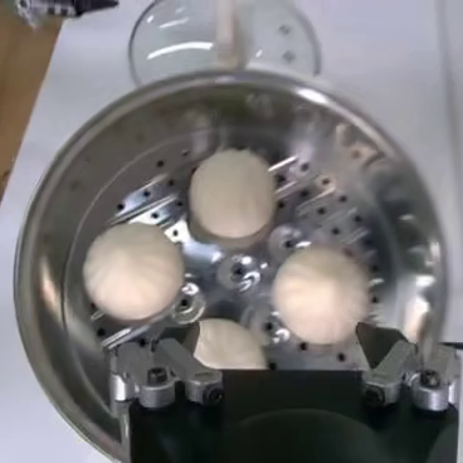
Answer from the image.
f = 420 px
(1) Jaw opening for the bun at (232, 195)? In cm, please.
Solution: 7.1
(2) Give me the depth of the steamer at (42, 253). In cm, please.
Solution: 29.4
(3) What's the z-distance of the bun at (232, 195) from the camera? In cm, please.
Solution: 33.6
